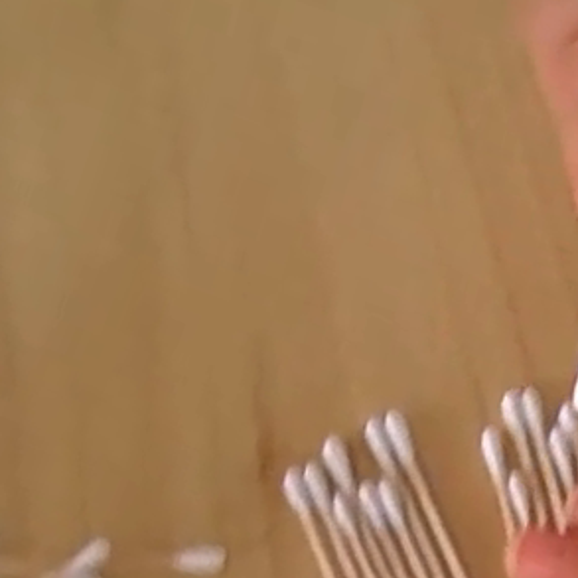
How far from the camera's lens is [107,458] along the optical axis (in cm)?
31.0

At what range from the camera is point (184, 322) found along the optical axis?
319 mm

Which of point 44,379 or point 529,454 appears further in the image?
point 44,379

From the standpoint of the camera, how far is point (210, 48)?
34.0cm

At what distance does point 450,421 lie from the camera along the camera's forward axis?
0.299 metres

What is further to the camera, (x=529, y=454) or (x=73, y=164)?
(x=73, y=164)

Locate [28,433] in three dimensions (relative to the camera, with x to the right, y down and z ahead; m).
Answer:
(-0.066, 0.036, 0.315)

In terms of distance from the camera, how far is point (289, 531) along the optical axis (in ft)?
0.981

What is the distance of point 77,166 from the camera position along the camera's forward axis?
0.334 meters

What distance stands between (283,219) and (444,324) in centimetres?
5.4

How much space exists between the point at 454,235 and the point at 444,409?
0.160 feet

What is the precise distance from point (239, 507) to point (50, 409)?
0.057 metres

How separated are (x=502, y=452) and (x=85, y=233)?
129mm

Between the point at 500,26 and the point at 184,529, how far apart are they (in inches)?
6.55

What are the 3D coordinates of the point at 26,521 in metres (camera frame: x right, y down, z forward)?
(-0.064, 0.057, 0.307)

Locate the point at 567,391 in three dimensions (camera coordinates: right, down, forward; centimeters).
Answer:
(7.1, 2.6, 29.2)

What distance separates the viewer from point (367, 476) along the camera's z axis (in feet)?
0.973

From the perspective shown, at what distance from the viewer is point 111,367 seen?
0.318 meters

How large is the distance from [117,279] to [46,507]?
61 millimetres

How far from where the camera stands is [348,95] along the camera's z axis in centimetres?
33.1
